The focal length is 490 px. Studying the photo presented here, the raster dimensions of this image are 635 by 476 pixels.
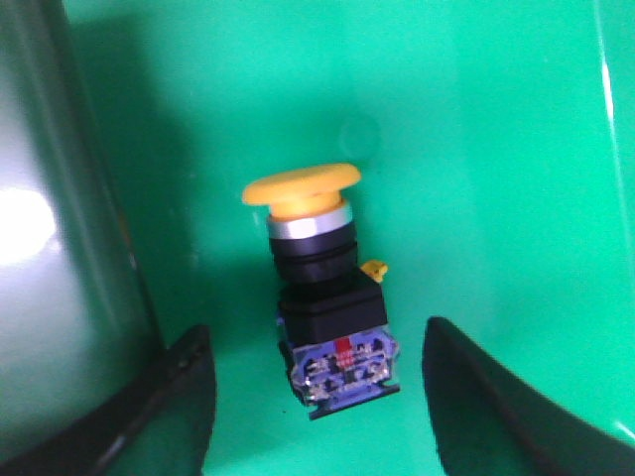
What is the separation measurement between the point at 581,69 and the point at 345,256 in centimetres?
11.4

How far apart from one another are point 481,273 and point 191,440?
116 mm

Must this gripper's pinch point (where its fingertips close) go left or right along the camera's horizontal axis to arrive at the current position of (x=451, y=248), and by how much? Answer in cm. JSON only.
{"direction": "right", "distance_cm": 4.4}

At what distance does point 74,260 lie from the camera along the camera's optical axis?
8.9cm

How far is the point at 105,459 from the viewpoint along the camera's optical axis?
0.211ft

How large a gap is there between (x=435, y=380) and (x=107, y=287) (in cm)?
6.5

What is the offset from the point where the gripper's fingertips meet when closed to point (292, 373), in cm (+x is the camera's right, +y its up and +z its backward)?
(-0.9, -0.6, -1.1)

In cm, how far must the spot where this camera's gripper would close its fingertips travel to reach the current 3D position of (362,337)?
1.6

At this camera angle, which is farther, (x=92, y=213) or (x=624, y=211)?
(x=624, y=211)

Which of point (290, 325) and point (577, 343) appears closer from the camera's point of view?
point (290, 325)

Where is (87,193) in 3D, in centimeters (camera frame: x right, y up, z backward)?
(-4.2, 0.6, -9.2)

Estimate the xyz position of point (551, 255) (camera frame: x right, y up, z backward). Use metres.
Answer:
(0.086, -0.010, -0.178)

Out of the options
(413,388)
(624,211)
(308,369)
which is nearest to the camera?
(308,369)

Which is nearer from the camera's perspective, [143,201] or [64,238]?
[64,238]

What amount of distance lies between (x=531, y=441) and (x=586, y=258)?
0.136 meters

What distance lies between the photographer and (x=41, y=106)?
0.287ft

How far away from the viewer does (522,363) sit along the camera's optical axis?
0.586 feet

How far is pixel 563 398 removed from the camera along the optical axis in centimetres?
18.4

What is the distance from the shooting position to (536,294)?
178 millimetres

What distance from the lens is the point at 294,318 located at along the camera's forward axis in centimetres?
12.7

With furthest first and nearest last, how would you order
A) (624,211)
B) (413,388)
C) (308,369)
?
(624,211), (413,388), (308,369)

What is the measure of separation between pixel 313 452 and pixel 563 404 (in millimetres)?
98

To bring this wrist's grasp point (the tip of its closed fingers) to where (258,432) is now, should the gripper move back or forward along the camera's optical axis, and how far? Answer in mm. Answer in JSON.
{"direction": "forward", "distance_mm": 27}

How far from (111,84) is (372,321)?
90mm

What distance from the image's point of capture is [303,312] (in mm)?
125

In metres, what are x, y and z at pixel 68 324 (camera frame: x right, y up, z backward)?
(-0.044, -0.018, -0.089)

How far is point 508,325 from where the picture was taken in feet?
0.577
